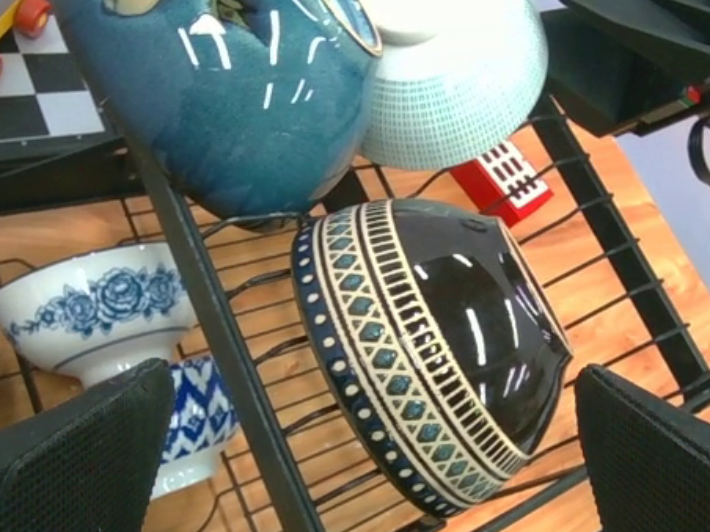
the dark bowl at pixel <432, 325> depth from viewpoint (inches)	7.5
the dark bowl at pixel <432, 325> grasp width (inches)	2.7
